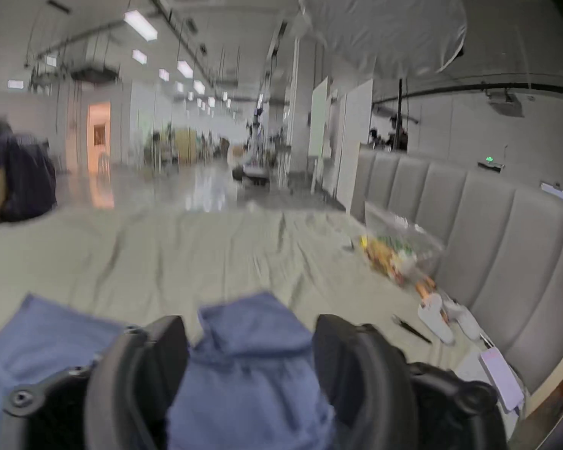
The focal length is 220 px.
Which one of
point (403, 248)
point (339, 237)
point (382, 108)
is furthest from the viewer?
point (382, 108)

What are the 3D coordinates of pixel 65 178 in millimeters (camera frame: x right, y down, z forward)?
(-6167, -1398, 3969)

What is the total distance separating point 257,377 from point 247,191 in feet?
11.67

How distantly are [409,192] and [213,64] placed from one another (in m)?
7.78

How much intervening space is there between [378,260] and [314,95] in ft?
14.85

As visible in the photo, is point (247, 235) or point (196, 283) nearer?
point (196, 283)

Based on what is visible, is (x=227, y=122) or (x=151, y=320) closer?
(x=151, y=320)

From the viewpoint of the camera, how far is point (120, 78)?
4534 mm

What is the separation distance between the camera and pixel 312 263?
60.5 cm

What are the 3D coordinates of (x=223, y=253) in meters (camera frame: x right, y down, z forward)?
(-0.165, 0.082, 0.600)

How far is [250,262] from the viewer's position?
1.881 feet

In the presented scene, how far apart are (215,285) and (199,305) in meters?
0.07

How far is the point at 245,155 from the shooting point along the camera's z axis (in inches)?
156.63

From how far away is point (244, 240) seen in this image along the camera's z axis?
0.69 metres

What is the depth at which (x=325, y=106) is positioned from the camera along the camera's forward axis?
3.54 metres

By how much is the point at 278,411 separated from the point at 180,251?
495 mm

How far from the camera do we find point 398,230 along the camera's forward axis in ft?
1.60

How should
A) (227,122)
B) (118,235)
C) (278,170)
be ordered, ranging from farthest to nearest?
(227,122) → (278,170) → (118,235)

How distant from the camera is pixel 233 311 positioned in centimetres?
39.0

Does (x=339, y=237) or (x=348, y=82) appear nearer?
(x=339, y=237)

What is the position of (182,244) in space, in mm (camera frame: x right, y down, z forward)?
(-302, 62, 612)

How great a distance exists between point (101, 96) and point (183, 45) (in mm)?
3331

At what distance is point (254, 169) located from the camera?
4005mm
